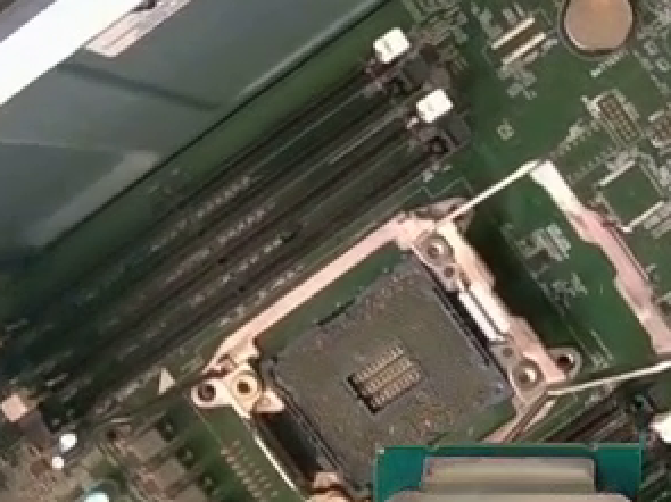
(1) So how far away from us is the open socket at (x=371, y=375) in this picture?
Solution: Judging by eye, the open socket at (x=371, y=375) is 27.7 cm from the camera.
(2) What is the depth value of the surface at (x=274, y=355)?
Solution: From the lens, the surface at (x=274, y=355) is about 28.1 cm away.
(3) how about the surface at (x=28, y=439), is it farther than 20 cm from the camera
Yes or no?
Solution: yes
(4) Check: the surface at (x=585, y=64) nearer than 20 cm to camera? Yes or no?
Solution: no
